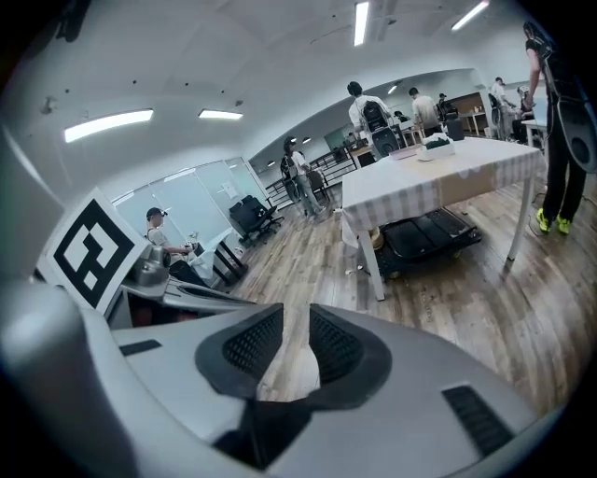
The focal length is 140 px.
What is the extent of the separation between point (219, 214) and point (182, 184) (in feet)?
3.32

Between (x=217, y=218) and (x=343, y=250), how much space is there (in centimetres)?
269.1

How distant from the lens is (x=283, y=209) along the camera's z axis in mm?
4776

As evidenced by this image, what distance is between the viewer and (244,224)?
311.7 cm

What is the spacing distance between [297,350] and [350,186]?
3.821 feet

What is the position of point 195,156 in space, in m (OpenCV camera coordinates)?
(-2.329, -1.835, 2.559)

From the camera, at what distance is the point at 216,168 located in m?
3.10

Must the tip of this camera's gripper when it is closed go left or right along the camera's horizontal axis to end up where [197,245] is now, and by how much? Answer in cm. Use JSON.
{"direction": "left", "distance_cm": 138.9}

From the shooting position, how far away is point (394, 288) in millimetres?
850

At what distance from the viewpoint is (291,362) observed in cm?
76.6

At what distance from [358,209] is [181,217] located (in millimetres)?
2870

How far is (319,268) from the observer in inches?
57.10

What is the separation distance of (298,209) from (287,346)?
3.22 metres

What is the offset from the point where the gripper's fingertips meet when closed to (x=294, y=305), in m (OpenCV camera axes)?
(-0.018, 0.574, 1.092)

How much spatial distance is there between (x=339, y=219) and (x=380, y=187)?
157.7 cm

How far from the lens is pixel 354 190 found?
0.71m

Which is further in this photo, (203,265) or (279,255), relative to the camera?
(279,255)

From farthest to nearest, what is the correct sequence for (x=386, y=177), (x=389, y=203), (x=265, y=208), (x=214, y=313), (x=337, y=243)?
1. (x=265, y=208)
2. (x=337, y=243)
3. (x=386, y=177)
4. (x=389, y=203)
5. (x=214, y=313)

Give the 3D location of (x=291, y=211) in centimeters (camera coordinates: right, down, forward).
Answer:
(-16.1, -71.6, 399.5)

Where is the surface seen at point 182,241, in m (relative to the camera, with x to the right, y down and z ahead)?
(-2.022, 0.087, 2.084)

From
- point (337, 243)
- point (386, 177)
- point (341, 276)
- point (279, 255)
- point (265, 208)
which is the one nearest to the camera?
point (386, 177)

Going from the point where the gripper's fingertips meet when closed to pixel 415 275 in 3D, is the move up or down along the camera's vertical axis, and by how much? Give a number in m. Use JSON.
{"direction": "down", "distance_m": 0.231}

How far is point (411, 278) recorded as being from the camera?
32.37 inches

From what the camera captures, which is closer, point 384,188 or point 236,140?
point 384,188

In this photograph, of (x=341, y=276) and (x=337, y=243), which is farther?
(x=337, y=243)

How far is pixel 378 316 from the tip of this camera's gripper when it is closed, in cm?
96.3

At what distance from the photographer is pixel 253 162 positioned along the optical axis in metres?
4.42
